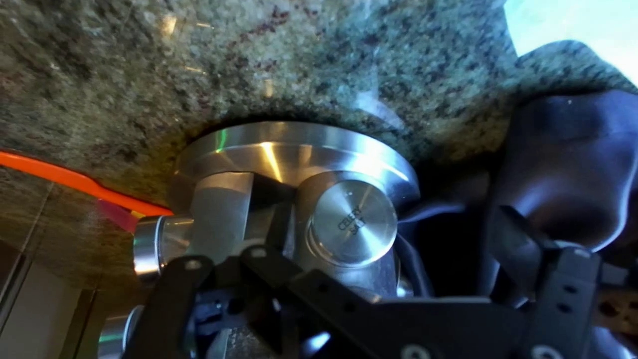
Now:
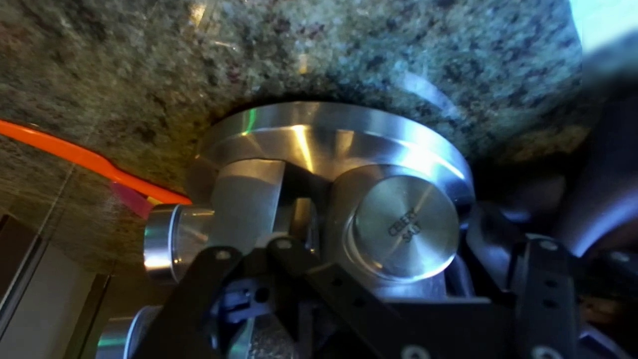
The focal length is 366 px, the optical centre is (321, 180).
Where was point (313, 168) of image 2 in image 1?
[280, 177]
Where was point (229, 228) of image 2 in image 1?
[207, 233]
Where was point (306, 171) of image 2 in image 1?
[273, 180]
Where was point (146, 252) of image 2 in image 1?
[136, 259]
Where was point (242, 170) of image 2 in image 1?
[216, 182]
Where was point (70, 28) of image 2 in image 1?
[58, 70]
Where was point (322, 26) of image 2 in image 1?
[274, 61]
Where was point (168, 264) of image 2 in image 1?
[156, 268]
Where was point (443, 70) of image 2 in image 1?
[379, 91]
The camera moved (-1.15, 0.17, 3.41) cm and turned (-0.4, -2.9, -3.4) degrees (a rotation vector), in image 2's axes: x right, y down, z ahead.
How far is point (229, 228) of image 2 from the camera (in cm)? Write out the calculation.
Match in image 1: (207, 233)
Lens distortion: small
With the camera's turn undone = (207, 233) rotated by (0.4, 2.9, 3.4) degrees = (224, 223)
Disparity in x = 224 − 229 = -5 px, too small to triangulate
Depth by eye ≈ 18.9 cm
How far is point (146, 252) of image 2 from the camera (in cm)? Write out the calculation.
Match in image 1: (136, 259)
Lens distortion: small
With the camera's turn undone = (136, 259) rotated by (0.4, 2.9, 3.4) degrees = (155, 244)
Disparity in x = 155 − 146 = 9 px, too small to triangulate
Depth by eye ≈ 18.7 cm
